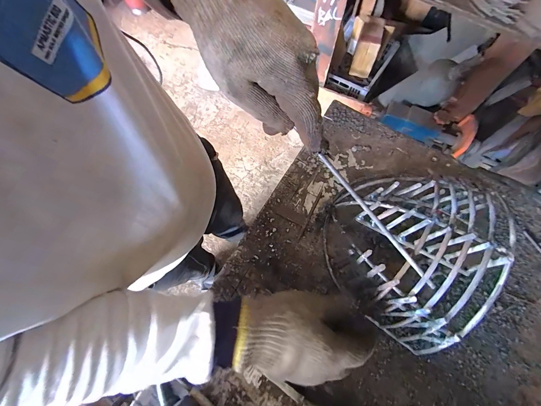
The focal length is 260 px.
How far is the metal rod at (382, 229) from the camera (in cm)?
26.7
